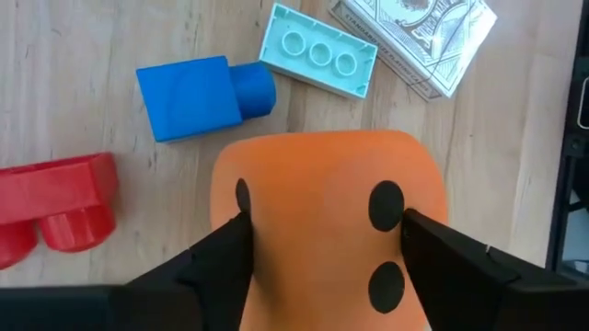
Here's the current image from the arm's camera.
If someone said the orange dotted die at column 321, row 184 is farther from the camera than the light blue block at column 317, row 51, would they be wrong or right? wrong
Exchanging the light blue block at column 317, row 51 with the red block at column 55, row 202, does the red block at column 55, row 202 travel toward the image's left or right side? right
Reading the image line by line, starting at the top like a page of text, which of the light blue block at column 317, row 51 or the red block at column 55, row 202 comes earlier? the light blue block
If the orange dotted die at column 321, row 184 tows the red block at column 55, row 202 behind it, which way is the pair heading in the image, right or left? right
